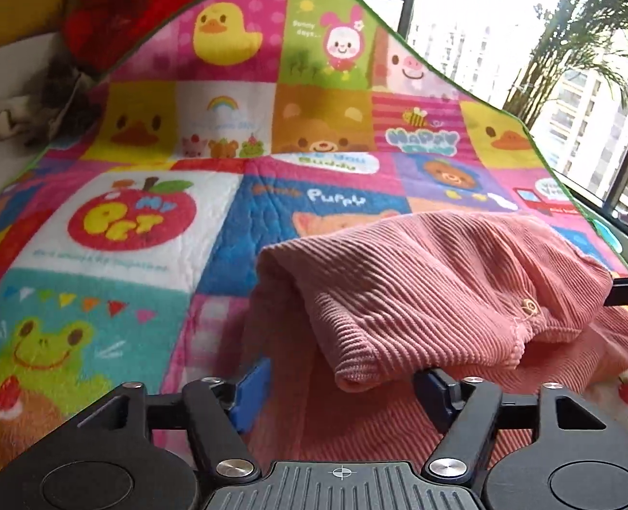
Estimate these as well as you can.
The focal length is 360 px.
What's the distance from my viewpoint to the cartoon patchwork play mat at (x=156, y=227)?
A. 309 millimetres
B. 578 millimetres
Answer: A.
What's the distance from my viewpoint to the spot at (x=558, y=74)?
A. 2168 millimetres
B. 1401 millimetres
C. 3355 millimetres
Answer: B.
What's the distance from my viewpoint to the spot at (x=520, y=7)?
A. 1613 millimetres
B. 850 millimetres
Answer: A.
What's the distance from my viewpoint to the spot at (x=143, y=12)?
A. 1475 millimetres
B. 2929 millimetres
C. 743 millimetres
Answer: C.
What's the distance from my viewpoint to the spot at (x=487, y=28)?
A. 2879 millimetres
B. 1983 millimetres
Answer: B.
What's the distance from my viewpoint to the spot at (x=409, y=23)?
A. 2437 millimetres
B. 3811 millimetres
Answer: A.
